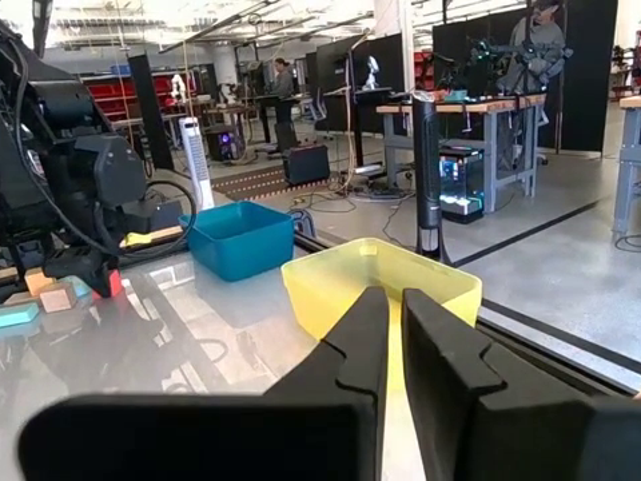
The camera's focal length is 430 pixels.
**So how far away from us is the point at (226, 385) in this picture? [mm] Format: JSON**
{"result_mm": 400}

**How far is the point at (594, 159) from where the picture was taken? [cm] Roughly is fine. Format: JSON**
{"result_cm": 470}

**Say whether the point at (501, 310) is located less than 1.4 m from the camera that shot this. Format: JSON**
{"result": false}

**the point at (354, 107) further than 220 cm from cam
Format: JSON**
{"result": true}

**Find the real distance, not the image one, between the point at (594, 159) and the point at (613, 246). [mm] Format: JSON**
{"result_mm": 2664}

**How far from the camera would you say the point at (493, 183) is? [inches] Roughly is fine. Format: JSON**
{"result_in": 135}

